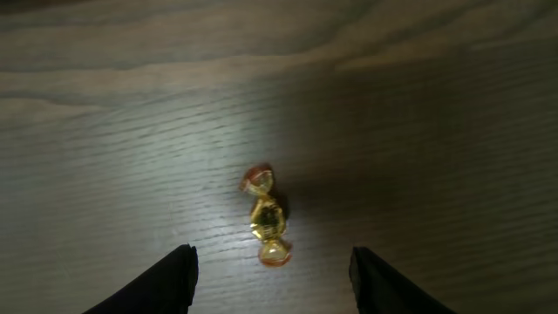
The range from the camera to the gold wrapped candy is 0.159 metres.
